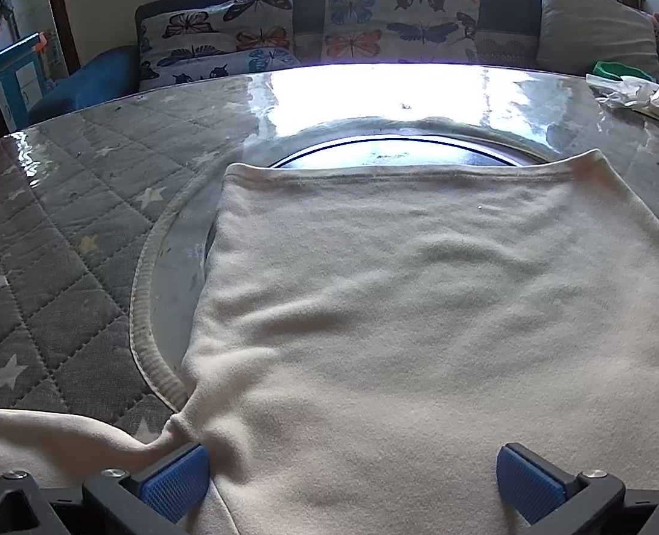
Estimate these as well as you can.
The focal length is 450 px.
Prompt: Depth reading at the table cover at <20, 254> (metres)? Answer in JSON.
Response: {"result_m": 0.286}

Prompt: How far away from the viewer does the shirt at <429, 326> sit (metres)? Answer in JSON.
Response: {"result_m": 0.202}

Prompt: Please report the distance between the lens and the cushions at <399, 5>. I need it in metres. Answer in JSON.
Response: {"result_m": 1.532}

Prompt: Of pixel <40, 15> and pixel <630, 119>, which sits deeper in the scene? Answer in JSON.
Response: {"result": "pixel <40, 15>"}

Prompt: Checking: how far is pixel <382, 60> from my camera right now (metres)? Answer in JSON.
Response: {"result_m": 1.592}

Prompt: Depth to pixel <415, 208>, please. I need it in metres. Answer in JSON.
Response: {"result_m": 0.275}

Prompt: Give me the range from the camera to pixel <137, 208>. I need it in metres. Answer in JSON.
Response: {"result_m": 0.308}

